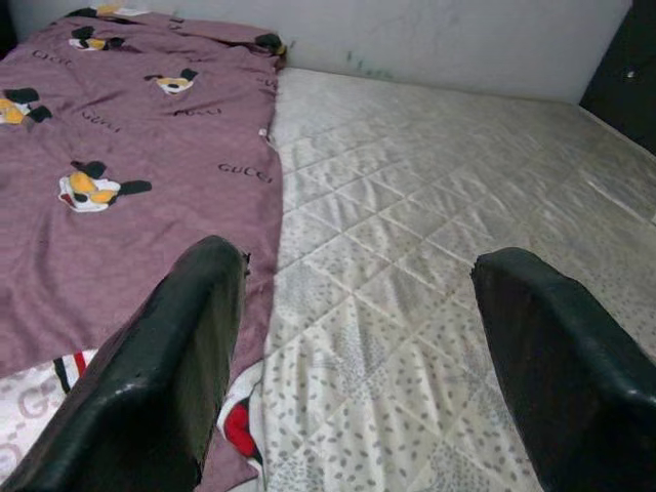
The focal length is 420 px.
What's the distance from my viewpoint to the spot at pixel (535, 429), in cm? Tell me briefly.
7.5 cm.

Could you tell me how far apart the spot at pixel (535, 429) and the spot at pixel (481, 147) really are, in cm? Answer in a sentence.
It comes to 108.4 cm.

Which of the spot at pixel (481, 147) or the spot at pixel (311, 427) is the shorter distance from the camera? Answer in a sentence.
The nearer one is the spot at pixel (311, 427).

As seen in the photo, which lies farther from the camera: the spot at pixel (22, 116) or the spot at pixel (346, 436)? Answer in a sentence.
My answer is the spot at pixel (22, 116).

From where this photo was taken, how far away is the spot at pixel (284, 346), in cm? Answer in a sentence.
The spot at pixel (284, 346) sits about 49.5 cm away.

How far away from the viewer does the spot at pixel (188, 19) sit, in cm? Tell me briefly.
Roughly 122.4 cm from the viewpoint.

